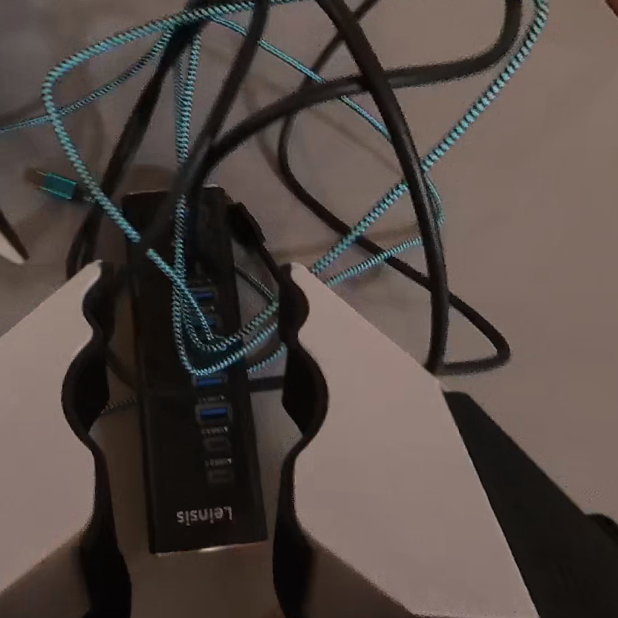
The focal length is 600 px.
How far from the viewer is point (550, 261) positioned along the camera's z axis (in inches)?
13.37

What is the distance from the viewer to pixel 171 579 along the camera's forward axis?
0.260 metres

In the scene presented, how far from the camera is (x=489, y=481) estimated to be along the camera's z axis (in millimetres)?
84

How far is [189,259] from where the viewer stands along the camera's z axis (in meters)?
0.274

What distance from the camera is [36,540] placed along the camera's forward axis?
6.5cm
